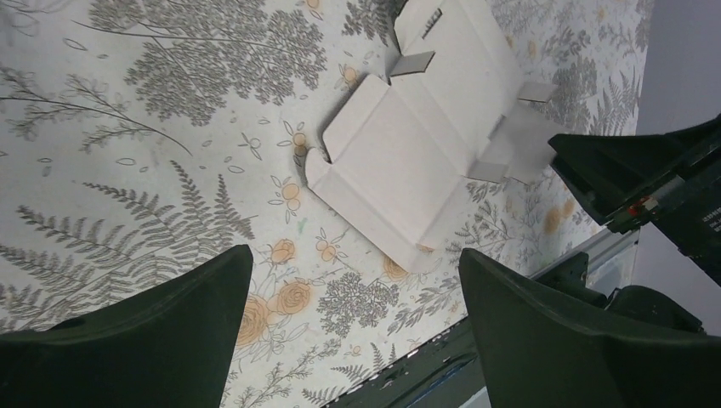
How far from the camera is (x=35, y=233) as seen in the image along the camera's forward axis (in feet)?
0.600

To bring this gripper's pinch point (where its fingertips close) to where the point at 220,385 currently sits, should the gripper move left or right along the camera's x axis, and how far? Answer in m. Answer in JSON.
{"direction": "left", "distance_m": 0.044}

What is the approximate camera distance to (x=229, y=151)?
22.8 centimetres

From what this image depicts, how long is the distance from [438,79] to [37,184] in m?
0.282

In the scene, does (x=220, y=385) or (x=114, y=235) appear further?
(x=114, y=235)

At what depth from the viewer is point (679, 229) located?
0.936ft

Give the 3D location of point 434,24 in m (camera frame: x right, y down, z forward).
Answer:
(0.059, -0.151, 0.299)

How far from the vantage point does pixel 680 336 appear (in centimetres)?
6.3

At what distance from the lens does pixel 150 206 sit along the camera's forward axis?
210 millimetres

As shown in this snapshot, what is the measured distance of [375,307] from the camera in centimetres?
32.9

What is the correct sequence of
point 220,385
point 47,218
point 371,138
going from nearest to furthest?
point 220,385, point 47,218, point 371,138

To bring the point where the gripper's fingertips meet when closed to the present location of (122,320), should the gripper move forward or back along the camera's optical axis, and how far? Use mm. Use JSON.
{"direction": "back", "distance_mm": 73}

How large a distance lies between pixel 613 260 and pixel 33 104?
0.760 metres

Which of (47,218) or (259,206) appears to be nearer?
(47,218)

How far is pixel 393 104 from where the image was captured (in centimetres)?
29.2

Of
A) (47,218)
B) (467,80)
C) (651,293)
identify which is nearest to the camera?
(47,218)

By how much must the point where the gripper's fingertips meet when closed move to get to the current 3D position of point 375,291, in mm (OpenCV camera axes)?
(14, 56, 176)

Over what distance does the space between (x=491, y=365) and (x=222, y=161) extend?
0.188 meters

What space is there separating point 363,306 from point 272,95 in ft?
0.622

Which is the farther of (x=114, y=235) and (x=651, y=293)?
(x=651, y=293)

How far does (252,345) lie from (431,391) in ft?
0.759

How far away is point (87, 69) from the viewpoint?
0.180 metres

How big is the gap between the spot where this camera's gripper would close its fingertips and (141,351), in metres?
0.087

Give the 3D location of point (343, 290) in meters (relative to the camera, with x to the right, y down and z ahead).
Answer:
(-0.015, 0.068, 0.304)

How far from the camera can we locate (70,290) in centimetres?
19.6

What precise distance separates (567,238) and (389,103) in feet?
1.227

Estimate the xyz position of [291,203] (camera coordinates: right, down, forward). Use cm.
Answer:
(-5.1, -0.3, 26.0)
